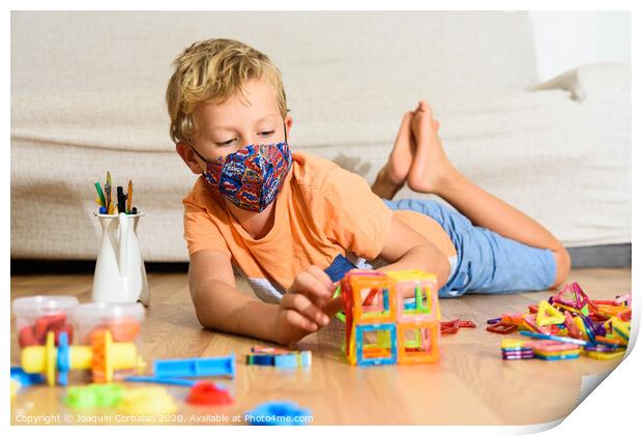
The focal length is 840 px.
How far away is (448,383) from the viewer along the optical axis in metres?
0.87

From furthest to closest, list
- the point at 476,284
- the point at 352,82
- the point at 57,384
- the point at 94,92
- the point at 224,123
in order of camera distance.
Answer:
the point at 352,82 > the point at 94,92 > the point at 476,284 > the point at 224,123 > the point at 57,384

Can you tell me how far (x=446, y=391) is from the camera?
0.84 meters

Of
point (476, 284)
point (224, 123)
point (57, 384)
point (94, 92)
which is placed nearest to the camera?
point (57, 384)

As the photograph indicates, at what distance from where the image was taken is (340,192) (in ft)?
4.05

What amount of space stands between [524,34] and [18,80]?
157 centimetres

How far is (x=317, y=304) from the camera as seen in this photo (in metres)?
0.95

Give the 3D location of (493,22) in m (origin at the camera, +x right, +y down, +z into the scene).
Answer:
(0.55, -0.63, 2.71)

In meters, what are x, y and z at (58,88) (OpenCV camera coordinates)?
(-0.71, -0.35, 2.27)

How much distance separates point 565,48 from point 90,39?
62.8 inches

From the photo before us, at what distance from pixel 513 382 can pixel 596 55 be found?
2.23 meters

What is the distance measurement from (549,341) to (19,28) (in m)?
1.81

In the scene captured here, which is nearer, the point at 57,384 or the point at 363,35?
the point at 57,384

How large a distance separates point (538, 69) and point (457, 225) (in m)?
1.47

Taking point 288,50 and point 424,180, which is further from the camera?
point 288,50

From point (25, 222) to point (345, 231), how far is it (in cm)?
102

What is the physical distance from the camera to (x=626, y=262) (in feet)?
6.88

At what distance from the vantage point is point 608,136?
79.9 inches

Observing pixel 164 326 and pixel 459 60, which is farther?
pixel 459 60

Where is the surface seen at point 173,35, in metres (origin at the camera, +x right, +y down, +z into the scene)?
(-0.44, -0.54, 2.51)

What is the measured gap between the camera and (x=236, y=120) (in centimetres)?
119

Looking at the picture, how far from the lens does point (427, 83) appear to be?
8.40 feet

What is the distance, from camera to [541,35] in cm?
290
